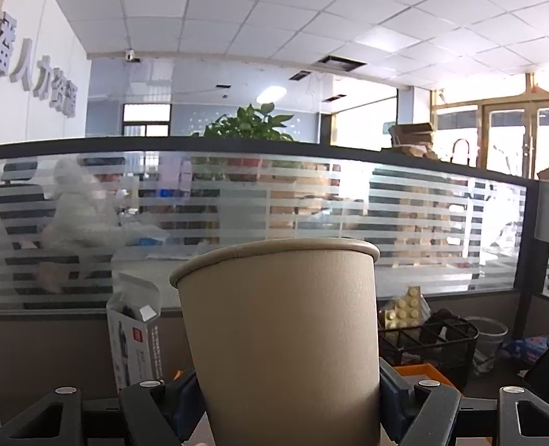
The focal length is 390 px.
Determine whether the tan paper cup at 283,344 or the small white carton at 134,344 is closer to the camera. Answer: the tan paper cup
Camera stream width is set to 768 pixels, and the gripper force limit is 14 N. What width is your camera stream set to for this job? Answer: 768 pixels
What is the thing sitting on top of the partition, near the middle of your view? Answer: It is a leafy green plant.
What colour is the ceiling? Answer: White
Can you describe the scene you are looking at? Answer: You are looking at an office-like room with a white tiled ceiling and a partition with striped glass panels. A large paper cup is held close to the camera between dark gripper parts at the bottom of the view. Behind it are an open carton, a dark basket and a leafy plant on top of the partition.
